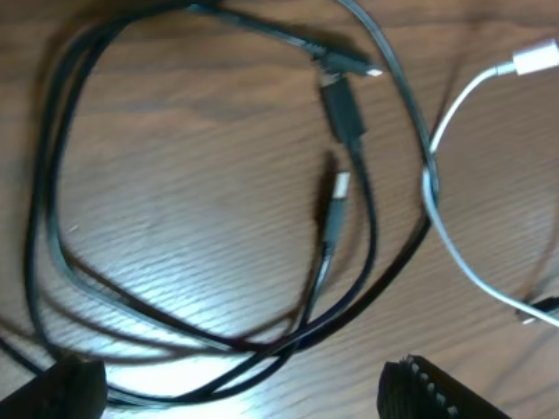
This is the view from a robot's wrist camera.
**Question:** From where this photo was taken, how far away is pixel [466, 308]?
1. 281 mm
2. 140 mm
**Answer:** 1

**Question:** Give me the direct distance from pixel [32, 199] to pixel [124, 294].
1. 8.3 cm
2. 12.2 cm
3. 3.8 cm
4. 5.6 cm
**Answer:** 4

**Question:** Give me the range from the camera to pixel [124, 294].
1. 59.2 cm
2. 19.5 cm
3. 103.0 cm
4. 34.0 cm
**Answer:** 2

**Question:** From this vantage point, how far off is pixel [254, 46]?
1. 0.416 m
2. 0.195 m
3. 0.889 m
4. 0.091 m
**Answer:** 2

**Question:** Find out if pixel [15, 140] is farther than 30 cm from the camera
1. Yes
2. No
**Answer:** 2

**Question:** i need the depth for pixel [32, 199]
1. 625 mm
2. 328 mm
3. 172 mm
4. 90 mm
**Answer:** 3

